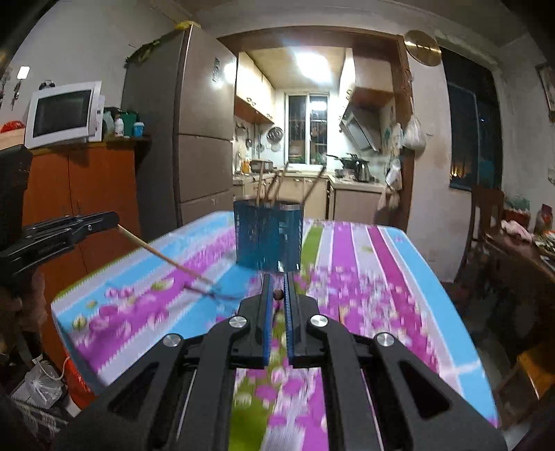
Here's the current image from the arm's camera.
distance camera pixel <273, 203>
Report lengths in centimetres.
Roughly 44.8 cm.
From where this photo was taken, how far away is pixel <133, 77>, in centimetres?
Roughly 85.9 cm.
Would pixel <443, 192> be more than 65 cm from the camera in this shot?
Yes.
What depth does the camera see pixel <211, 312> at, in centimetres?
Roughly 30.5 cm.
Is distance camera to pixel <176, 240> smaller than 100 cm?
Yes.
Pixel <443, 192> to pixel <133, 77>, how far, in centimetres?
Roughly 235.0 cm.
